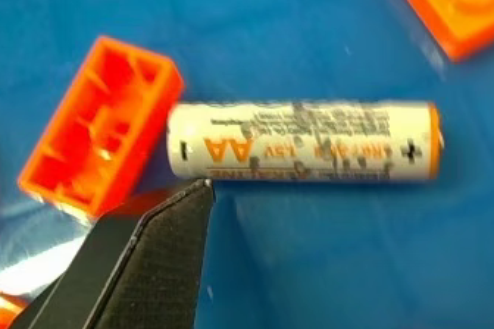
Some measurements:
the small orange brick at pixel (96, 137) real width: 0.019 m
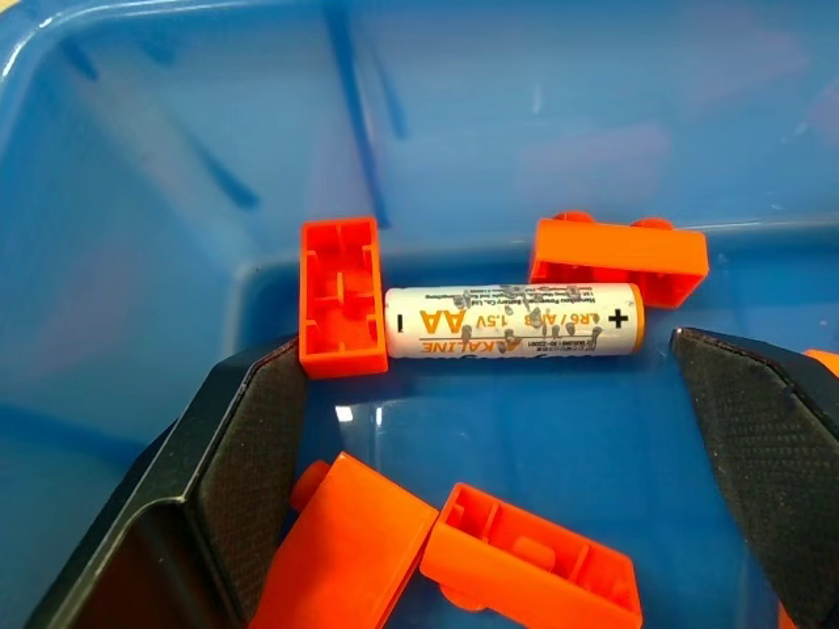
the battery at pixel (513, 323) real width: 0.015 m
